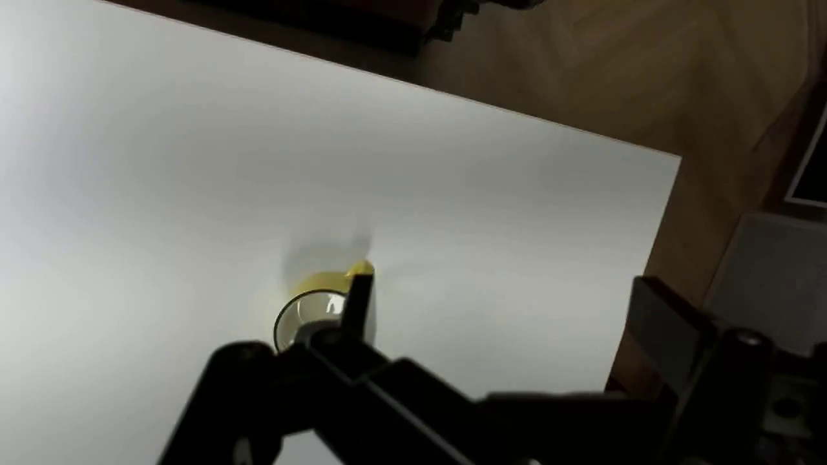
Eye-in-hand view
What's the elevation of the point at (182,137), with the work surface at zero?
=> 0.0 cm.
